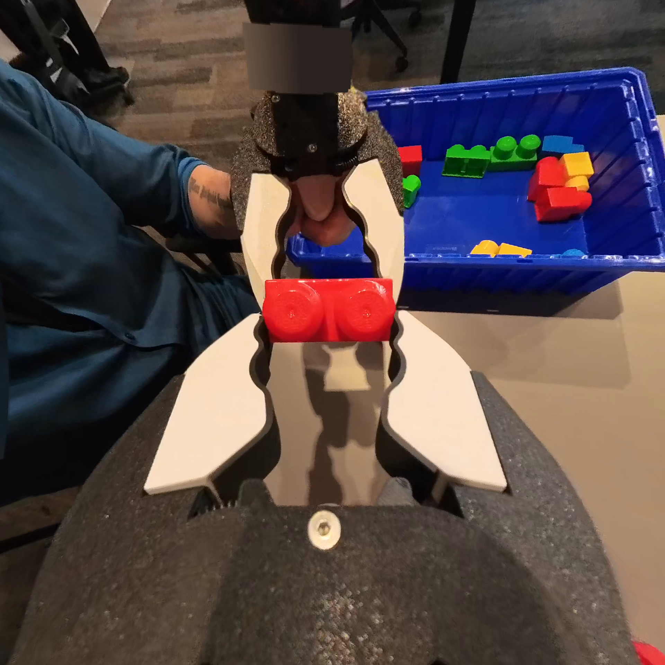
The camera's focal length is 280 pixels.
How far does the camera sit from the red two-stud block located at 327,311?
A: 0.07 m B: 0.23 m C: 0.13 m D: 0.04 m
C
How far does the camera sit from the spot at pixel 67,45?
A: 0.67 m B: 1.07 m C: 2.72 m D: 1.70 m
D
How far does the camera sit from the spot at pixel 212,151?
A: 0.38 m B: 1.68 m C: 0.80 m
B
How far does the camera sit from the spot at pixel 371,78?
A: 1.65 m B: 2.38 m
A
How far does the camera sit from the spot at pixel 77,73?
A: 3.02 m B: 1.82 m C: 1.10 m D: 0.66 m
B
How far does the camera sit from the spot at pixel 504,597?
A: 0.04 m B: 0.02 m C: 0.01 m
A
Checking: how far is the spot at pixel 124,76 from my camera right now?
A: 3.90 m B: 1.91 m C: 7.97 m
B
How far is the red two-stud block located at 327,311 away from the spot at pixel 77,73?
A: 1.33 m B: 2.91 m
B
